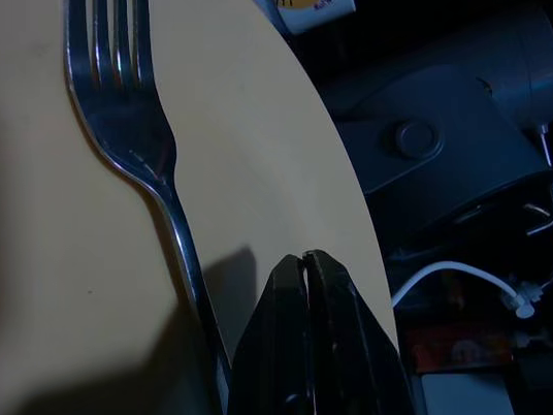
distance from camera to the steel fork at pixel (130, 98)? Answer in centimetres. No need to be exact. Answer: 10
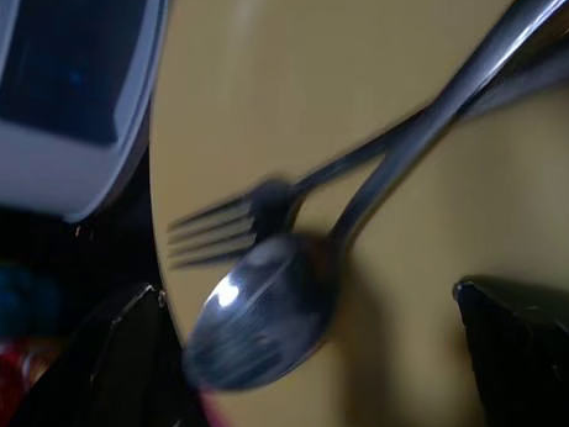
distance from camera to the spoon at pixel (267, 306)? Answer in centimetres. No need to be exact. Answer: 12
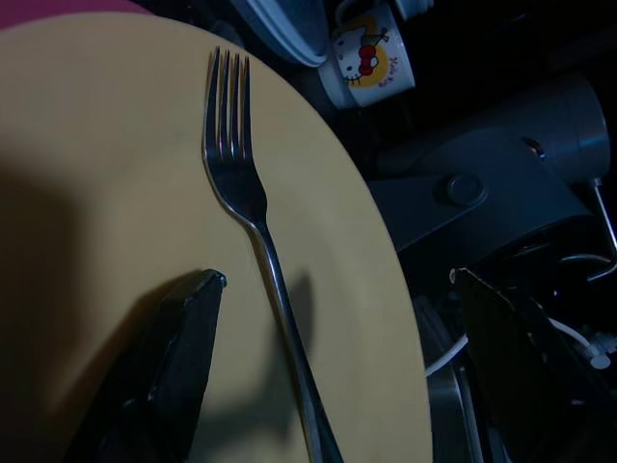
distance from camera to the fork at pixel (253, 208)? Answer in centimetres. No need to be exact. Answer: 13
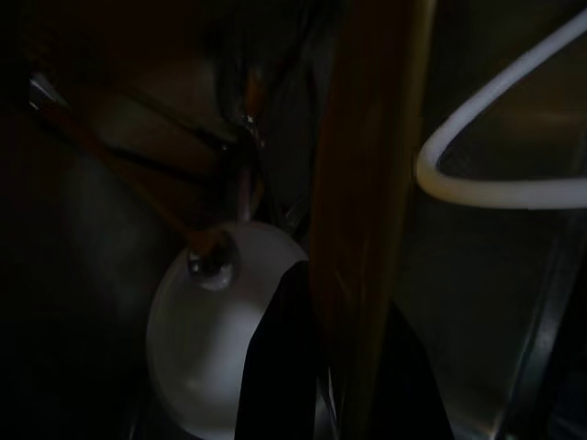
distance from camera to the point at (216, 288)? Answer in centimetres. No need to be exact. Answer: 21
